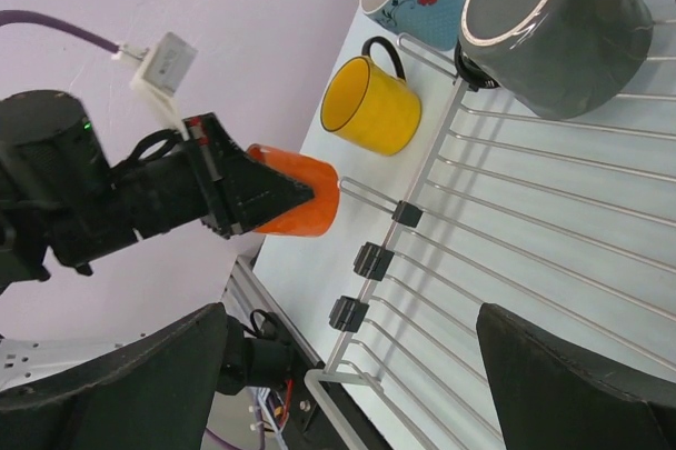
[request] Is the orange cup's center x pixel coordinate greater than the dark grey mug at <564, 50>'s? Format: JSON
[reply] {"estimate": "no"}
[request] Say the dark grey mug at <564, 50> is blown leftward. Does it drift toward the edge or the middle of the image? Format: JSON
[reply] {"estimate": "the middle"}
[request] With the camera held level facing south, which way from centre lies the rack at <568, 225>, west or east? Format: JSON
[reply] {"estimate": "west"}
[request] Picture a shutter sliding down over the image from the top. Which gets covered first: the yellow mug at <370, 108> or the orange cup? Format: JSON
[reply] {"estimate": "the yellow mug"}
